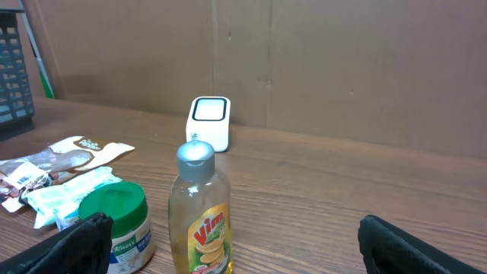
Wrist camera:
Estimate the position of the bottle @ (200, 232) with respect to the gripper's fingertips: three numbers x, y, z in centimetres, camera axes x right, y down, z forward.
[-3.5, 4.9, 11.8]

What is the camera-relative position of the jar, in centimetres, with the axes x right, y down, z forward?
[-13.2, 6.9, 26.2]

